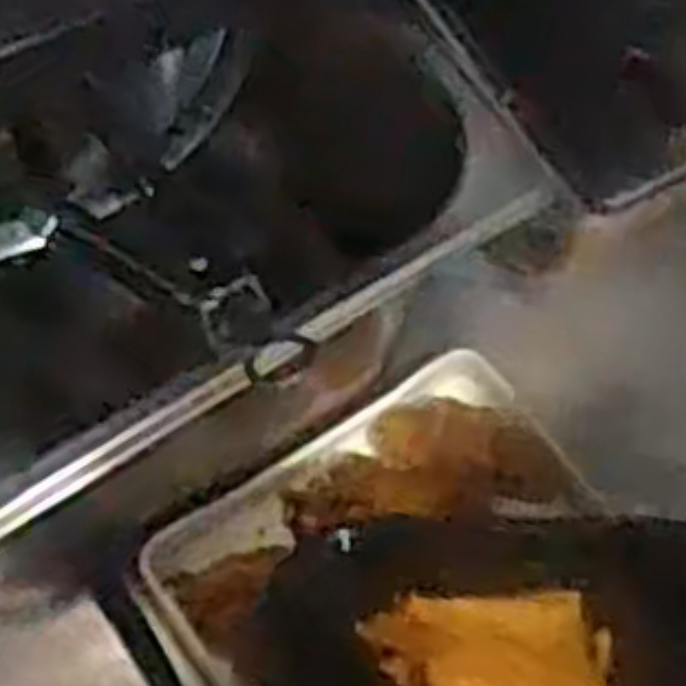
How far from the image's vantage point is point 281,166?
0.68 m

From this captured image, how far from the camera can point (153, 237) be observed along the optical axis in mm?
678

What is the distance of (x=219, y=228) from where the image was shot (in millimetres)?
685

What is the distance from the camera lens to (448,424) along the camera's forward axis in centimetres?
62.9

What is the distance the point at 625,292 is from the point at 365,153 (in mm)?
131

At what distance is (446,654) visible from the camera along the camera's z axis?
0.43 meters

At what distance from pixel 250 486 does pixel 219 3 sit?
190 millimetres

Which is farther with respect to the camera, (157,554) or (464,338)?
(464,338)

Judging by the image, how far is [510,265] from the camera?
0.68 metres

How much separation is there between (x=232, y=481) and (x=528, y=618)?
0.21 m

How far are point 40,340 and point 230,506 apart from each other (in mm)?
142

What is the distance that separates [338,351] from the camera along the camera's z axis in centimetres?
61.7

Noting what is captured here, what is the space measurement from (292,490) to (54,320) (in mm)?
152

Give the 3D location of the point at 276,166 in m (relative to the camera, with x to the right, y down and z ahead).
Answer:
(-0.029, -0.078, 0.684)

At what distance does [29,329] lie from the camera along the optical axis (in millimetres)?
697

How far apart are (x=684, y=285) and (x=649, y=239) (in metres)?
0.03

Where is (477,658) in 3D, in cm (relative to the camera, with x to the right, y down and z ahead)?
(3.7, 8.6, 42.6)

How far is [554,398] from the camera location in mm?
693

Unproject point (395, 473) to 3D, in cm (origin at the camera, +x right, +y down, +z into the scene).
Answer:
(2.2, 5.2, 62.5)
